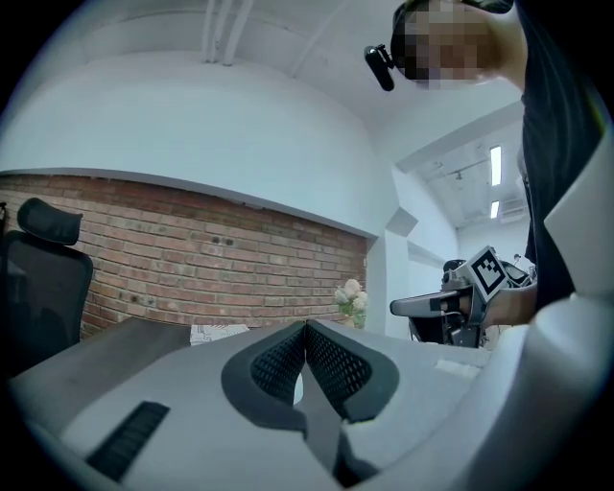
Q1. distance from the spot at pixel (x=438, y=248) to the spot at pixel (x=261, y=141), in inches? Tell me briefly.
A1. About 115.5 inches.

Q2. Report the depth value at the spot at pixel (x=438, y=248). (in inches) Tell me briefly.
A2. Estimated at 78.9 inches.

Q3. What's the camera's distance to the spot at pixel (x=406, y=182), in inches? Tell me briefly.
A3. 47.5 inches.

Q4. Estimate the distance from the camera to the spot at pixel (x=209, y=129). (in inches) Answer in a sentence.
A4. The depth is 24.0 inches.

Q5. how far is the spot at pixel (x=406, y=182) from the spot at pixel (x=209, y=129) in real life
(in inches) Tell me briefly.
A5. Just about 65.3 inches.

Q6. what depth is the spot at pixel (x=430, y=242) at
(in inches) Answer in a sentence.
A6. I'd say 69.6 inches.

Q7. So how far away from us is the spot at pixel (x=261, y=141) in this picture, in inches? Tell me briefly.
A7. Maybe 29.9 inches.

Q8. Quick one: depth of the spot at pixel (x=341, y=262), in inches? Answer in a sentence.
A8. The camera is 42.6 inches from the spot at pixel (x=341, y=262).

